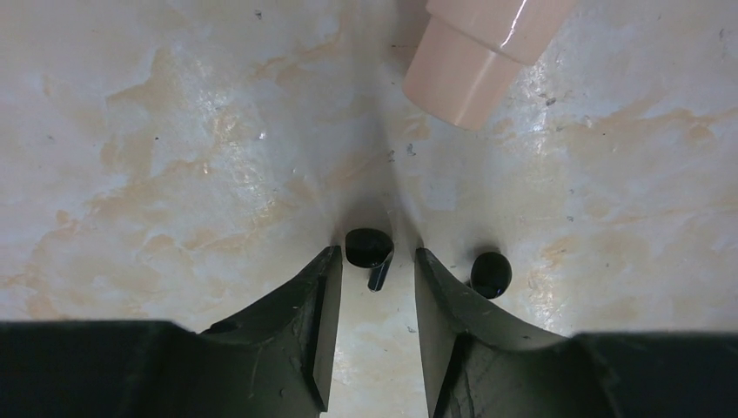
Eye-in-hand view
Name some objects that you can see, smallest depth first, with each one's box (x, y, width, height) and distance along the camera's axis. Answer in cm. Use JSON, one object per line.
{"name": "beige plastic cup", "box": [403, 0, 173, 131], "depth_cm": 8.6}
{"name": "small black knob", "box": [470, 252, 42, 48], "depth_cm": 14.3}
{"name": "small black knob", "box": [346, 228, 47, 64], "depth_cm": 14.4}

